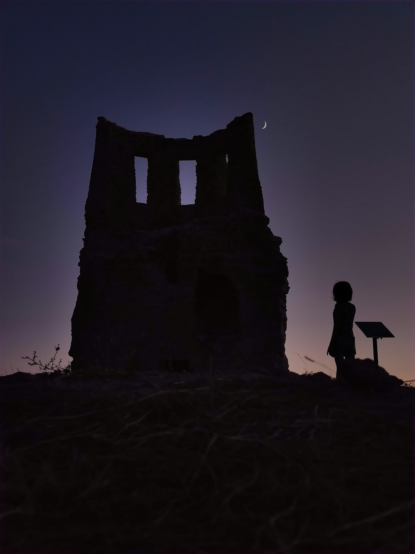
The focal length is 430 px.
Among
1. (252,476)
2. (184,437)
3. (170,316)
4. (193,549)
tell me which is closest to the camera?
(193,549)

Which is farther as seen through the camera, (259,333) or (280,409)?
(259,333)

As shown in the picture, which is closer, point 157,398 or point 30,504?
point 30,504

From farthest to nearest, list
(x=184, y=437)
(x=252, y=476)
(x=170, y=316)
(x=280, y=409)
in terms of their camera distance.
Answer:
1. (x=170, y=316)
2. (x=280, y=409)
3. (x=184, y=437)
4. (x=252, y=476)

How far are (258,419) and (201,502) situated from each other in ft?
3.16

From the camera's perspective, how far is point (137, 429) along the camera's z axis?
7.17 feet

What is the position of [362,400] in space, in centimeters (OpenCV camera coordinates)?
(107, 85, 296)

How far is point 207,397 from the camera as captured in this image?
2.77 metres

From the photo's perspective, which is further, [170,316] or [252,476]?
[170,316]

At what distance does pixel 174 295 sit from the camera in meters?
10.8

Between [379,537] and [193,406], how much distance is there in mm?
1360

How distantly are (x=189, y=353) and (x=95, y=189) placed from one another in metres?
5.49

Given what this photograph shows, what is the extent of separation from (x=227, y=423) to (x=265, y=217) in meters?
9.82

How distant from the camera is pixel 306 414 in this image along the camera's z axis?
8.27 feet

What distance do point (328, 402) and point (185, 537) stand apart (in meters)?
1.70

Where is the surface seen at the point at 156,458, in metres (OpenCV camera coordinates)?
(-0.22, 0.77, 1.81)

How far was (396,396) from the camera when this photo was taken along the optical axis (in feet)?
10.2

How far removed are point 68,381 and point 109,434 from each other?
1536mm

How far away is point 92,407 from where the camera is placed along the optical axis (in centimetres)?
253

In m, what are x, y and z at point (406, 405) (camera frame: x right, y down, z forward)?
(1.30, 0.84, 2.80)

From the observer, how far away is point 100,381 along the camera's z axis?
3.43 metres

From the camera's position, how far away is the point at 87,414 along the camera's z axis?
2332 mm

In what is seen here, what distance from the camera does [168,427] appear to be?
87.0 inches
